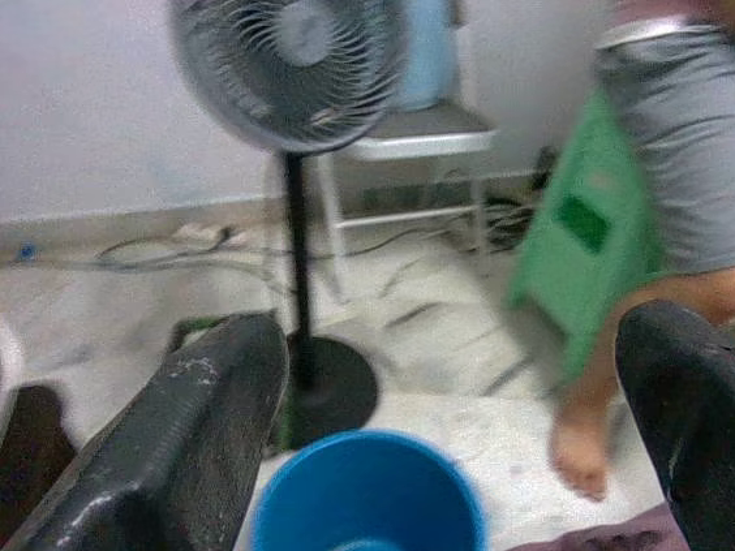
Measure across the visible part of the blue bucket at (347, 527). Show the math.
Real span ≈ 27.3 cm
Endpoints: (254, 527), (484, 527)
Span in pixels = 484 − 254 = 230 px
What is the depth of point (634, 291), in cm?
97.2
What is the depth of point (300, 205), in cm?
80.4
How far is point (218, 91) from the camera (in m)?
0.572
